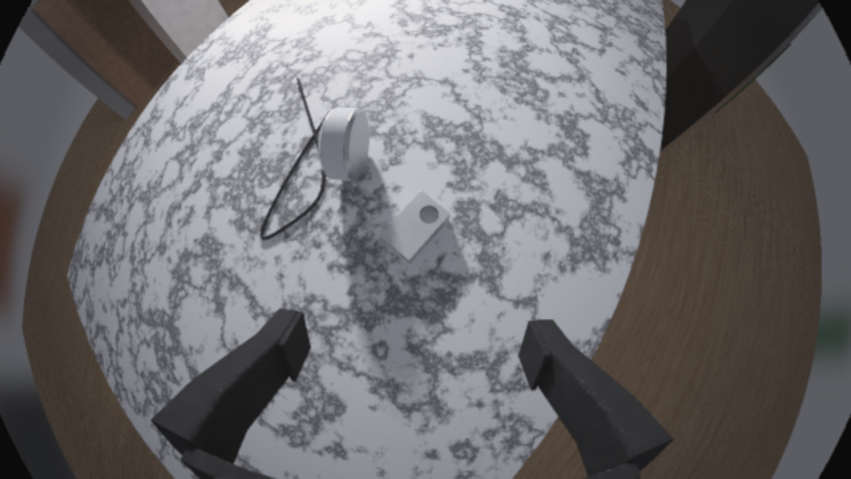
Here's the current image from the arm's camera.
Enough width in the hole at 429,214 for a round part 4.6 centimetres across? No
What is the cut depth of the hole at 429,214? 1.1 centimetres
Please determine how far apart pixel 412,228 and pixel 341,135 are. 12.4 centimetres
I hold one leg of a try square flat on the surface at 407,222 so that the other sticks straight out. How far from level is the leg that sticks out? 90 degrees
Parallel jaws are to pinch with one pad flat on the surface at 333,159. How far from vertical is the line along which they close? 54 degrees
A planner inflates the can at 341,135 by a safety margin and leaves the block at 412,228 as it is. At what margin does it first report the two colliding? 6.5 centimetres
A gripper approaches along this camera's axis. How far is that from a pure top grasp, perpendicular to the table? 13 degrees
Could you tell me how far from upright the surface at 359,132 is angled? 0 degrees
